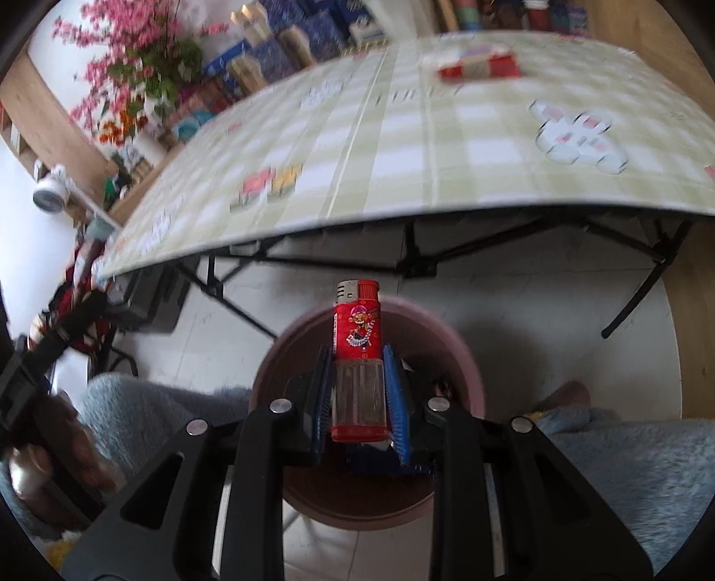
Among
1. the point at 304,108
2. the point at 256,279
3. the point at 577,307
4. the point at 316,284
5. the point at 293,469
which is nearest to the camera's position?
the point at 293,469

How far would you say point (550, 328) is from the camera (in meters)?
0.506

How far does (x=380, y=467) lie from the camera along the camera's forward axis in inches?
12.99

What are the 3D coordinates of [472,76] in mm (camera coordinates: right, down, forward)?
(124, -228, 215)

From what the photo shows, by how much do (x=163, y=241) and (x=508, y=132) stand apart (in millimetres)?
374

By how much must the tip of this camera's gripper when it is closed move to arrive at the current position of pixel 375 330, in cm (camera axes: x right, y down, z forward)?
(0.7, -1.5, 0.3)

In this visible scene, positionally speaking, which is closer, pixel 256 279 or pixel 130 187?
pixel 256 279

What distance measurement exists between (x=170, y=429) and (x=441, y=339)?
360 mm

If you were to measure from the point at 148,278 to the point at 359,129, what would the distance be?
110.4cm

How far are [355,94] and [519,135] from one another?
22.1 centimetres

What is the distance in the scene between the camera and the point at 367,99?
0.256 m

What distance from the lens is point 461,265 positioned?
0.671m

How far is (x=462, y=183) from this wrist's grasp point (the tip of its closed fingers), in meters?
0.114

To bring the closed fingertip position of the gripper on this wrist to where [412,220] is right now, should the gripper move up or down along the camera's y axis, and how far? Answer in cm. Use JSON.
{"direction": "up", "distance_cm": 7.4}

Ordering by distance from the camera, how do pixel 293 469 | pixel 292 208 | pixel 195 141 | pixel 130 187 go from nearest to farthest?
pixel 292 208
pixel 293 469
pixel 195 141
pixel 130 187

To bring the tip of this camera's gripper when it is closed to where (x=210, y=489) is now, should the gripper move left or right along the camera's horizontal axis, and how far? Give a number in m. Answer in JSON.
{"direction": "left", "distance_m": 0.041}

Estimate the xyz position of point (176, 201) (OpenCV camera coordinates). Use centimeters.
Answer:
(-27.2, -12.7, 33.3)

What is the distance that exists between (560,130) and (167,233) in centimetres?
41.8

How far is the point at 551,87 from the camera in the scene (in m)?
0.169

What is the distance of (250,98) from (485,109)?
66.7cm

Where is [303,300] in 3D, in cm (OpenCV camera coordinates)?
(-16.1, 4.0, 80.7)

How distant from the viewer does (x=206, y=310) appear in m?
0.963

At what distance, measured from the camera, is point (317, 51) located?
63.0 centimetres

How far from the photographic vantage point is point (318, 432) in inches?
2.82

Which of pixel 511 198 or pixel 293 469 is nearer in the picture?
pixel 511 198

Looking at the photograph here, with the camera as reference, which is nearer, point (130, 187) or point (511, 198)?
point (511, 198)

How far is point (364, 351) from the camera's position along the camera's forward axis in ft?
0.412
